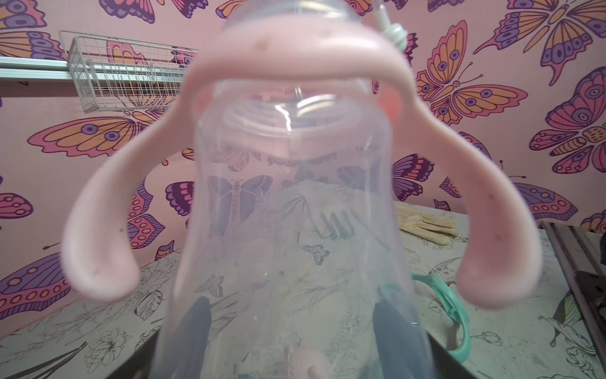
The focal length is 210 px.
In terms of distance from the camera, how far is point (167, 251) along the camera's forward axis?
1.843ft

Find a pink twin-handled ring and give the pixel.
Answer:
(294,65)

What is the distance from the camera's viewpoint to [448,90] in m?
0.58

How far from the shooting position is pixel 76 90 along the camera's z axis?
40.5 cm

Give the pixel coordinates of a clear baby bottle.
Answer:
(288, 213)

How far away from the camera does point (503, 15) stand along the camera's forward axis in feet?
1.56

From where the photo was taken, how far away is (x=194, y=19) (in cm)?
55.1

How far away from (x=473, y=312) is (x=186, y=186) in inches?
25.66

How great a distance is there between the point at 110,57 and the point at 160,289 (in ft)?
1.50

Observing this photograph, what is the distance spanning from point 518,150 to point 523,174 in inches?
2.37

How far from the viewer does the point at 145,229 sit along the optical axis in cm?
51.9

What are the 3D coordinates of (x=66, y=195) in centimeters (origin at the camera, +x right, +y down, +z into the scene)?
(-43.9, 1.7, 41.1)

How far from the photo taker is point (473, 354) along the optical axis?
27.5 cm

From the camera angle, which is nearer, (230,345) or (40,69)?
(230,345)

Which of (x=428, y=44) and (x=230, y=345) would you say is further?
(x=428, y=44)

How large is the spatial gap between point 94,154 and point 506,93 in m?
0.94

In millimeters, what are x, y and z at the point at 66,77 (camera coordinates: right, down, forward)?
(-399, -178, 374)

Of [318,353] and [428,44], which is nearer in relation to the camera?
[318,353]

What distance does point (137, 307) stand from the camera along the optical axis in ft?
1.28
